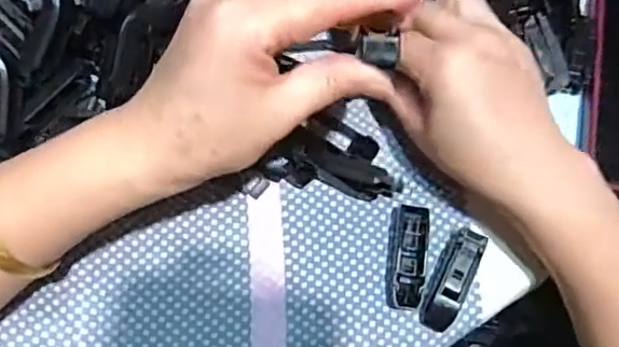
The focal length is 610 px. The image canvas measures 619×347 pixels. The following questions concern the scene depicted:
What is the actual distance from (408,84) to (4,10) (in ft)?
0.702

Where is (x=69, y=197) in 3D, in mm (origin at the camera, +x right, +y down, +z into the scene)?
(-99, 10, 250)

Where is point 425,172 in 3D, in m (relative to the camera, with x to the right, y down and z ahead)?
(0.068, 0.000, 0.353)

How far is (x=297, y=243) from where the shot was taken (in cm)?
33.5

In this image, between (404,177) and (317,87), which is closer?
(317,87)

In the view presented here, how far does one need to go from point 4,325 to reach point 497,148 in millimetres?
262

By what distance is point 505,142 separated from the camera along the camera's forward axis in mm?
286

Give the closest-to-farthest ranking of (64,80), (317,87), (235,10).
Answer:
(235,10) < (317,87) < (64,80)

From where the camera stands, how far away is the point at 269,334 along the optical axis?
0.317 metres

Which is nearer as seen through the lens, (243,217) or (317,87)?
(317,87)

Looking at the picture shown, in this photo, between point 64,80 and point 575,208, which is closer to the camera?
point 575,208

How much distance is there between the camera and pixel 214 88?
0.225 meters

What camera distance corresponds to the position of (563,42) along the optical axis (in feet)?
1.213

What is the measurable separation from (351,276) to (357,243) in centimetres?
1.9

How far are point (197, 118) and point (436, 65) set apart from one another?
0.127 m

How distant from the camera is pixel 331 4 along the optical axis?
0.225 metres

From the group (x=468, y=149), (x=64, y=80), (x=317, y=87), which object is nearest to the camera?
(x=317, y=87)

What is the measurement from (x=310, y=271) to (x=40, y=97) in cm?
17.2

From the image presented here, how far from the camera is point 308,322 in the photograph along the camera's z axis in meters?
0.321

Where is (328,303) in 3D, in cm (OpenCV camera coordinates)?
(1.0, 7.0, 32.5)

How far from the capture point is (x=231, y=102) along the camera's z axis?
0.754 ft

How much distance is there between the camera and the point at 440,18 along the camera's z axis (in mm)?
315

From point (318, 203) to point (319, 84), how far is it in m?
0.115
